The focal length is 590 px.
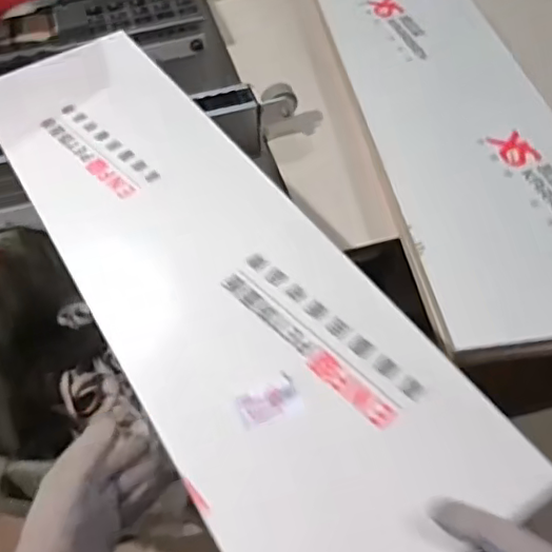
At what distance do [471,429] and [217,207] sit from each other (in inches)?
13.14

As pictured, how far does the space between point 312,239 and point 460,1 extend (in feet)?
2.024

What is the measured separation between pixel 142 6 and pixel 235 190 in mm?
506

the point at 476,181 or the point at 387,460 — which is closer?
the point at 387,460

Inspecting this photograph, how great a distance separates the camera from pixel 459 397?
0.522 m

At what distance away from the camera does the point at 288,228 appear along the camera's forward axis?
2.069 ft

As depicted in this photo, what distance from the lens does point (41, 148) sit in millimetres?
727

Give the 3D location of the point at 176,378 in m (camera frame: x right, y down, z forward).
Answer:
(-0.092, 0.091, 0.540)

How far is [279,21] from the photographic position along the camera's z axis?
1.060m

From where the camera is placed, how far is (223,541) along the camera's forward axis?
458mm

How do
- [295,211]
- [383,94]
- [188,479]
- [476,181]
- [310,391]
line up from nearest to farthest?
[188,479]
[310,391]
[295,211]
[476,181]
[383,94]

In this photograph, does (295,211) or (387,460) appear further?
(295,211)

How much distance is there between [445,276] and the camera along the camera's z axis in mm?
836

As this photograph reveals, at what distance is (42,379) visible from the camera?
1251mm

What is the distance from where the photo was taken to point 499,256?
780 millimetres

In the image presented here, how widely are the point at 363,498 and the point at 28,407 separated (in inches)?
38.59

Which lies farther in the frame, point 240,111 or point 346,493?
point 240,111

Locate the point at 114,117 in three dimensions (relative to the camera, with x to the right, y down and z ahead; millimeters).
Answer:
(-216, -212, 758)

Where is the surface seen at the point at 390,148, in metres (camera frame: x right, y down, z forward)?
(0.163, -0.189, 0.868)

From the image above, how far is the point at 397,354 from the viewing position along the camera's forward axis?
0.547 meters

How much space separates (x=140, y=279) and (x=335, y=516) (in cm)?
28.8

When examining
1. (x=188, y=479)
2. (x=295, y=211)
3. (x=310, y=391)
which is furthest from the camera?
(x=295, y=211)

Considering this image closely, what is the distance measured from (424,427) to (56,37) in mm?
817
